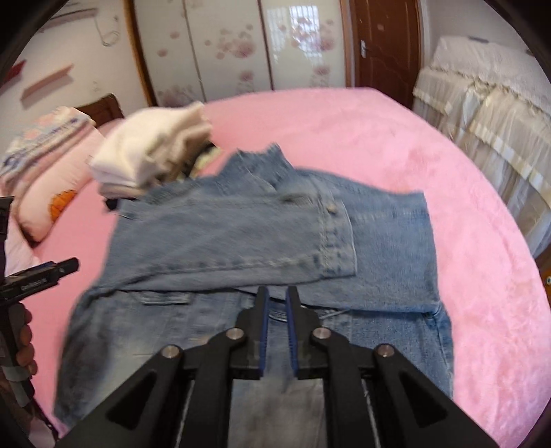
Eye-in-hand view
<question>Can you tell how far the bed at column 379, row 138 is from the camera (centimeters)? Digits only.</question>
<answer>48.2</answer>
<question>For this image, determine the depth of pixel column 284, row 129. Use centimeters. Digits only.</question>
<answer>58.9</answer>
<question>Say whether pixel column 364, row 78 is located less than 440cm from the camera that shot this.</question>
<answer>yes</answer>
